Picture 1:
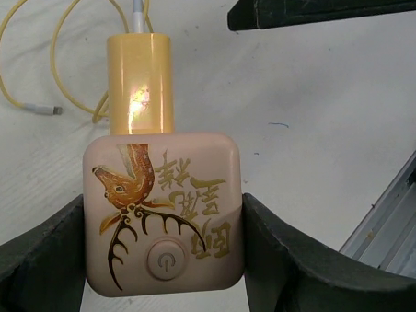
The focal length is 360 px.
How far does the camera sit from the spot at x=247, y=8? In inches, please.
8.8 inches.
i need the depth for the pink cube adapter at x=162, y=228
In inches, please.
4.8 inches.
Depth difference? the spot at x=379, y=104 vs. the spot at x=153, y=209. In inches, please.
12.8 inches.
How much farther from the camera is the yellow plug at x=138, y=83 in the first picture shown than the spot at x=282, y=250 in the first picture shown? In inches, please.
2.1 inches.
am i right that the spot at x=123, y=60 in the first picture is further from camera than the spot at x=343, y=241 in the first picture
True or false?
False.
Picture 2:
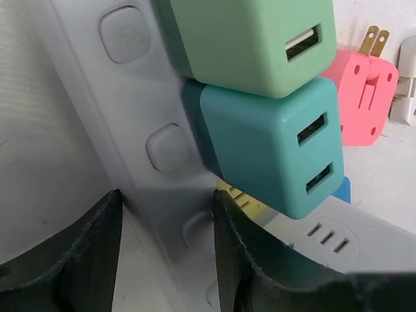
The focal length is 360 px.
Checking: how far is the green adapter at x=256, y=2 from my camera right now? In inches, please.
3.0 inches.
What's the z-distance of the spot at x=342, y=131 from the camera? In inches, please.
8.6 inches.
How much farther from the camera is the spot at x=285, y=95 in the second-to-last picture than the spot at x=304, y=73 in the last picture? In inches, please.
11.8 inches.
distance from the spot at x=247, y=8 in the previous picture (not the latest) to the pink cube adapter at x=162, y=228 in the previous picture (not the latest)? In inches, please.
6.3 inches.
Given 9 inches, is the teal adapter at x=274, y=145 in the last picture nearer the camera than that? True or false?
True.
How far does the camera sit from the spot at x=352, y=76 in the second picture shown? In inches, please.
8.1 inches.
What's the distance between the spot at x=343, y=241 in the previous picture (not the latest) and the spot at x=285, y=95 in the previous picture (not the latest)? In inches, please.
6.4 inches.
